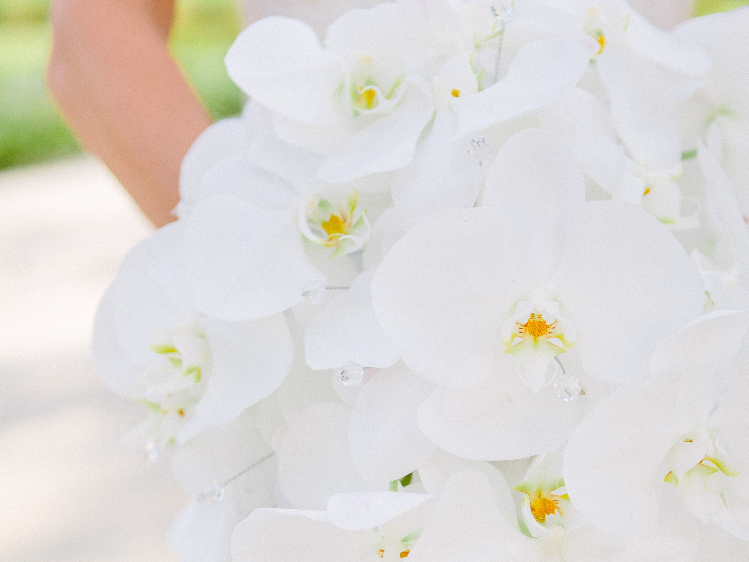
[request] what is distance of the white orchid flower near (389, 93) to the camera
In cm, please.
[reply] 56.1
